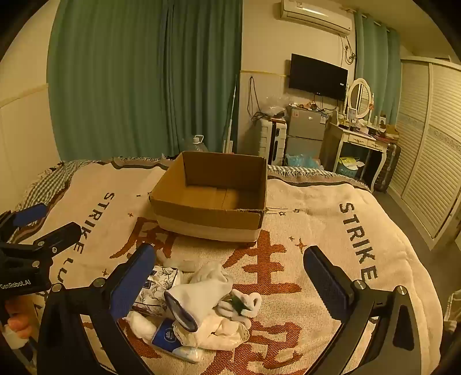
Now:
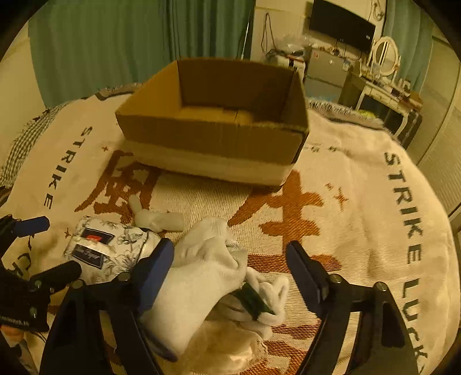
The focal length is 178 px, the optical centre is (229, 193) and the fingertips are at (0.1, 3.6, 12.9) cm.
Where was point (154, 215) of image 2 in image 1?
[175, 262]
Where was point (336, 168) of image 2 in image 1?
[299, 224]
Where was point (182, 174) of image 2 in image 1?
[192, 237]
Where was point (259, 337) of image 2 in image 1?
[243, 326]
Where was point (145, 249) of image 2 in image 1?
[176, 278]
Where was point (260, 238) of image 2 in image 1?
[242, 274]
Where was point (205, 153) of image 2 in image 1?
[207, 226]
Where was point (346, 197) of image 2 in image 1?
[305, 244]
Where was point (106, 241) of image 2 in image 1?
[151, 274]
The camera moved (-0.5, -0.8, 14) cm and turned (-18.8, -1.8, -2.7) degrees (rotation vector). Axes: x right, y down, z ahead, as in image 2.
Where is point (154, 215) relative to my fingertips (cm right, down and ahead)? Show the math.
In image 1: (175, 262)
Lens distortion: small
With the camera's turn undone = (175, 262) rotated by (18.8, 1.8, 2.7) degrees = (183, 198)
Shift in x = 183 − 154 = 29 px
Pixels from centre = 183 − 229 = -46 px
Depth = (focal length × move right − pixels from centre × move ahead) / shift = (178 × (-0.5) − (-46) × 14) / 29 = (-89 − (-644)) / 29 = 555 / 29 = 19.1 cm
Right of the camera ≈ -8.6 cm
Down from the camera ≈ 2.4 cm
Offset = (right, down, depth) − fingertips = (-8.6, 2.4, 19.1) − (0.1, 3.6, 12.9) = (-8.7, -1.2, 6.2) cm
Between the fingers? no
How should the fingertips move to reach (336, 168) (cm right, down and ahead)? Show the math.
In image 1: (299, 224)
Lens distortion: too large to triangulate
Estimated depth ≈ 26.8 cm
Right of the camera ≈ 18.6 cm
Down from the camera ≈ -4.3 cm
Offset = (right, down, depth) − fingertips = (18.6, -4.3, 26.8) − (0.1, 3.6, 12.9) = (18.5, -7.9, 13.9) cm
Between the fingers? no
